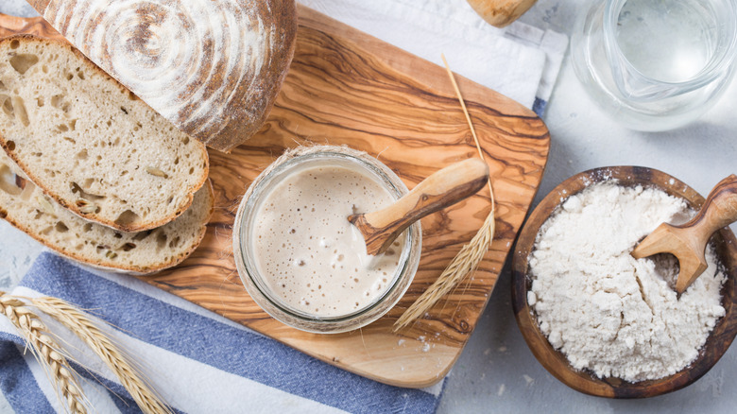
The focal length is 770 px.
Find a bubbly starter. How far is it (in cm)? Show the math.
Position in the image: (322, 240)
Opposite edges: (305, 166), (339, 314)
Apparent size = √((339 − 305)² + (314 − 166)²) = 152 px
Actual size ≈ 8.1 cm
Depth = focal length × actual size ÷ apparent size = 770 × 8.1 ÷ 152 = 41.0 cm
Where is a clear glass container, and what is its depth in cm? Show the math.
Position in the image: (248, 250)
Opposite edges: (288, 151), (352, 329)
Apparent size = √((352 − 288)² + (329 − 151)²) = 189 px
Actual size ≈ 9.8 cm
Depth = focal length × actual size ÷ apparent size = 770 × 9.8 ÷ 189 = 39.9 cm
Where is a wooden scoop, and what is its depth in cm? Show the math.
Position in the image: (420, 202)
Opposite edges: (364, 236), (486, 164)
Apparent size = √((486 − 364)² + (236 − 164)²) = 142 px
Actual size ≈ 6.4 cm
Depth = focal length × actual size ÷ apparent size = 770 × 6.4 ÷ 142 = 34.7 cm
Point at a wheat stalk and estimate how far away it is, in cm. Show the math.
Position in the image: (465, 252)
Opposite edges: (406, 326), (444, 56)
Apparent size = √((444 − 406)² + (326 − 56)²) = 273 px
Actual size ≈ 15.0 cm
Depth = focal length × actual size ÷ apparent size = 770 × 15.0 ÷ 273 = 42.3 cm
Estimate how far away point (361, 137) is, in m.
0.445
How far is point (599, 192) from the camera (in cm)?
44.1
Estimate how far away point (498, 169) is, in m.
0.442
